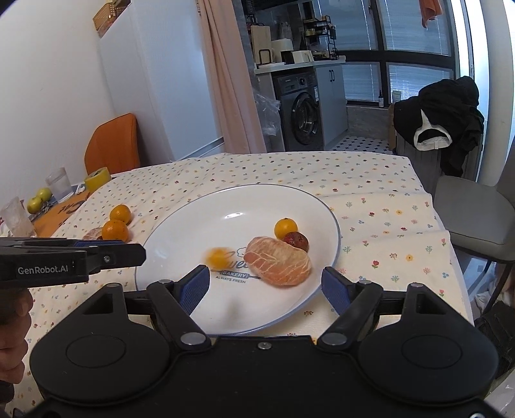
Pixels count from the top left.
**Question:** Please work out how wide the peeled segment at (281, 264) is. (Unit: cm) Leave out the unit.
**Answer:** 3.9

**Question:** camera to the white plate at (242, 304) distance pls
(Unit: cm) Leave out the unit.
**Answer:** 20.2

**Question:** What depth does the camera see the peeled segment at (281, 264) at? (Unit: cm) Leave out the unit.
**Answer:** 20.0

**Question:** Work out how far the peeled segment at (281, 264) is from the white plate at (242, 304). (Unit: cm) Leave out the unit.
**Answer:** 5.1

